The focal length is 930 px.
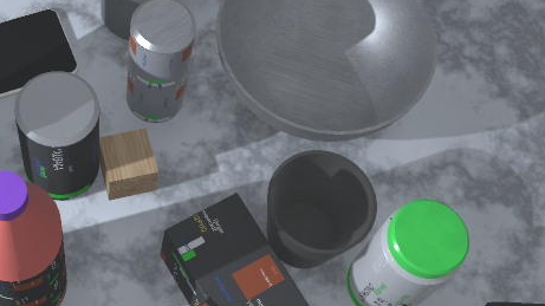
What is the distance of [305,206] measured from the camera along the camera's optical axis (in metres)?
0.841

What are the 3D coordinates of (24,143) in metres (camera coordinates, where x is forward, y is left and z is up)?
(0.722, 0.196, 0.007)

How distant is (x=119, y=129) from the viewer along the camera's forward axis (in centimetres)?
84.5

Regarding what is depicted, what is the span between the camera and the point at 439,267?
69.7 cm

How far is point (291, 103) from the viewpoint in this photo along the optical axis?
882 millimetres

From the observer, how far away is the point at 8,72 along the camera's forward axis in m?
0.841

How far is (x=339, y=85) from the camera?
0.899 metres

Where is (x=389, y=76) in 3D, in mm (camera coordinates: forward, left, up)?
(889, -109, 72)

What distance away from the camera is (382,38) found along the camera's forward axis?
90.2 cm

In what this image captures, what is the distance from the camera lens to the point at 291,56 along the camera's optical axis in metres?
0.903

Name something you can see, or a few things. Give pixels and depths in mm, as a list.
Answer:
- can (59, 134): 701 mm
